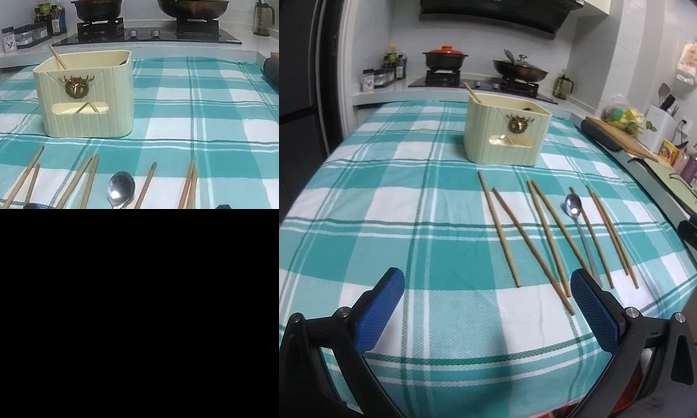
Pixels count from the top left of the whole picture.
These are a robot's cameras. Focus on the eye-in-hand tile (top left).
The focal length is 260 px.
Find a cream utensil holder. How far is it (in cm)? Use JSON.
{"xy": [89, 96], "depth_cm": 40.5}
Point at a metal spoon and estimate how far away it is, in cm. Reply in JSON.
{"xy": [122, 190], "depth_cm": 30.3}
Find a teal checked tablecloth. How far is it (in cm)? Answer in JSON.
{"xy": [237, 164], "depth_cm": 35.1}
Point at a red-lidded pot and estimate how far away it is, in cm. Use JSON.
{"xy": [100, 3], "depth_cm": 100.4}
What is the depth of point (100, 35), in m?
1.077
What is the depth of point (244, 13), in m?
1.194
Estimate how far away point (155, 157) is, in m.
0.382
